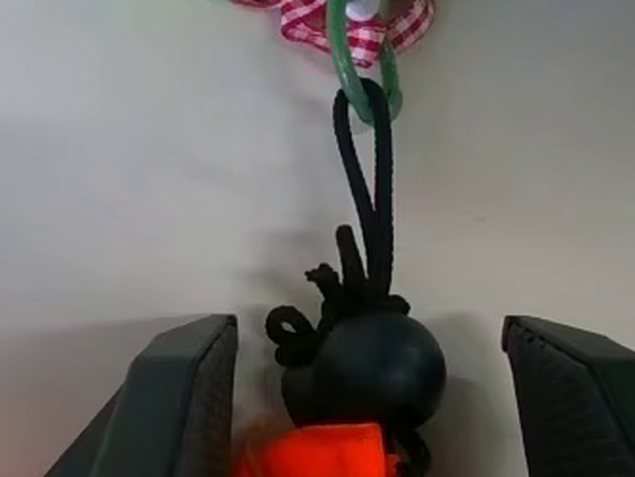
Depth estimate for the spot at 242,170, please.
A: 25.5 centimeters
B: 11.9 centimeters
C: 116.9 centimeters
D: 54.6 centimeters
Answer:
B
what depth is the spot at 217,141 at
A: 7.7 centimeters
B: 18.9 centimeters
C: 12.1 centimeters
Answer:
C
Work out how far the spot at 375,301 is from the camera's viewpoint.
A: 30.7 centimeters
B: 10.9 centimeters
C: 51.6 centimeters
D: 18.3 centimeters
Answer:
B
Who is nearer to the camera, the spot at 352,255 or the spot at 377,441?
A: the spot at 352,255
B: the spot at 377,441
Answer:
B
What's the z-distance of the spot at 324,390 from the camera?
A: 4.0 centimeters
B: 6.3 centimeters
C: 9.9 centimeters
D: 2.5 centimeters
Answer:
C
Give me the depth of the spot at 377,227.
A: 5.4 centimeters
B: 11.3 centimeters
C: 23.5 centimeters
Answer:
B
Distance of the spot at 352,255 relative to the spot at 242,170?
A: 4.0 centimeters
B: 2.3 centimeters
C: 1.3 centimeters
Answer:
B
